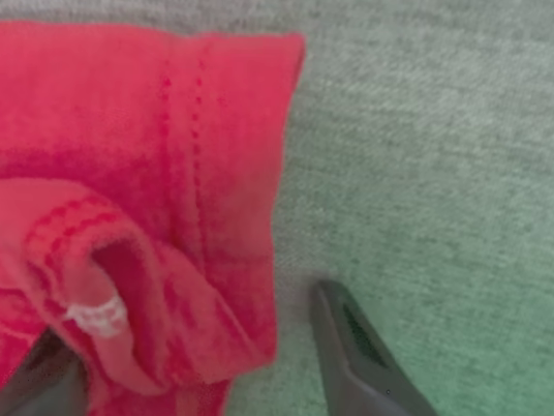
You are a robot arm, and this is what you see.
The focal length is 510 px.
### Looking at this photo, what's the depth of the spot at pixel <172, 54>?
about 84 millimeters

### I want to know how far the spot at pixel <81, 95> is from the camera.
about 85 millimeters

### Give me the direct distance from the spot at pixel <125, 64> to the spot at pixel <215, 165>.
about 22 millimeters

### what is distance of the spot at pixel <405, 178> to the camera
about 90 millimeters

### how far away is the spot at pixel <183, 191> from the camera in this shot
about 87 millimeters

### Camera distance of the spot at pixel <215, 165>?
about 85 millimeters

### Given 40 millimeters, is the spot at pixel <524, 82> nearer the camera than that?
no

